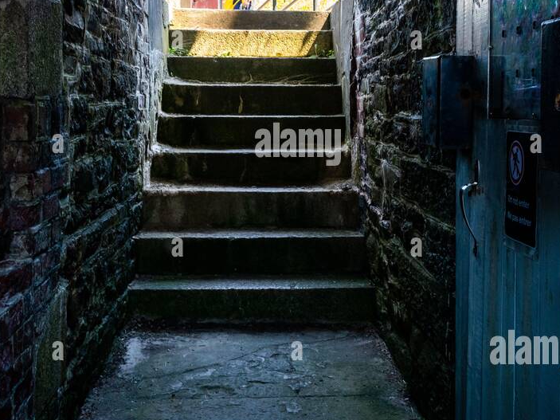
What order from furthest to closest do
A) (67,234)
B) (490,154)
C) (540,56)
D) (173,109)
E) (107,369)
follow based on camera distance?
(173,109), (107,369), (67,234), (490,154), (540,56)

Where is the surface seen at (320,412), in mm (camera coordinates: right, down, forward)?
(187, 927, 3439)

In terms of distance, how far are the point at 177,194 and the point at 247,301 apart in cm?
105

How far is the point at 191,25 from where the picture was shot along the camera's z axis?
759 centimetres

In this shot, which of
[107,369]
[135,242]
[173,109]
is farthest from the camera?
[173,109]

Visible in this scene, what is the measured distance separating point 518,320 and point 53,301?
1.78 meters

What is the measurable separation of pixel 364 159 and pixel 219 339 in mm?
1510

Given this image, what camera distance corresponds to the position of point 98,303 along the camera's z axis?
149 inches

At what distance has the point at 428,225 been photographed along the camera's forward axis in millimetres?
3221

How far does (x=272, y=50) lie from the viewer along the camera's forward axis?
23.3 feet

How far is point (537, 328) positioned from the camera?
2.04 meters

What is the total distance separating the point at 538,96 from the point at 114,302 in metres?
2.82

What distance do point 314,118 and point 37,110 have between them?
11.2 ft

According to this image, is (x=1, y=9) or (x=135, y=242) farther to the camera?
(x=135, y=242)

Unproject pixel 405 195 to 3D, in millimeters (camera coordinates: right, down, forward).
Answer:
(620, -71, 3640)

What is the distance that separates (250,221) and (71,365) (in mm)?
2167

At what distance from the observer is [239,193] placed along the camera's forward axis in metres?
5.24

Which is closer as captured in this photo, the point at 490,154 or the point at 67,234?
the point at 490,154

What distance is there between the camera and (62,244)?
308 cm

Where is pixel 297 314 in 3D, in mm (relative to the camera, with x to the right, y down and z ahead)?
(109, 640, 4585)

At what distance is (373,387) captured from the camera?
371 cm

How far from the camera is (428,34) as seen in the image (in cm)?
317

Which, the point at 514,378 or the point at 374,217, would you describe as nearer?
the point at 514,378
